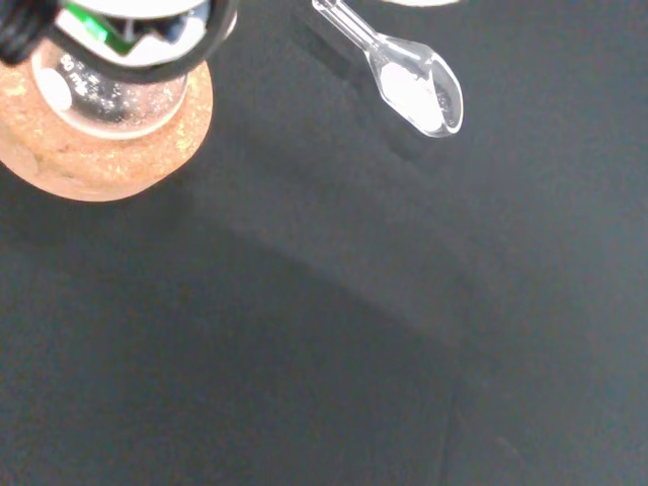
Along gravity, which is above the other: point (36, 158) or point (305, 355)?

point (36, 158)

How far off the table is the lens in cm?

22.7 cm

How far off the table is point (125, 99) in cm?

4.0 cm

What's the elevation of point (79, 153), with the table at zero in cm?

3.1 cm

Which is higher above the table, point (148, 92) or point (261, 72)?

point (148, 92)

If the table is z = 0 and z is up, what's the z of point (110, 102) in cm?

3.8 cm

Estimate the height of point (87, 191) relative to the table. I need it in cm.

1.6 cm

